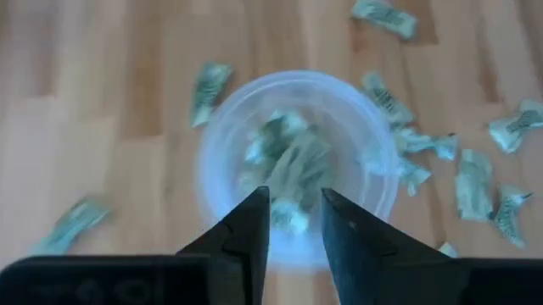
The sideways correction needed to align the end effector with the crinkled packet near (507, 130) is 199mm right.
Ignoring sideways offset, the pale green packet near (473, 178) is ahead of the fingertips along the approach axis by 118mm.
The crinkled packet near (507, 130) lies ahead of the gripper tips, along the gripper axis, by 141mm.
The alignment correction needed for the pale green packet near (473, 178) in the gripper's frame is 162mm right and 44mm down.
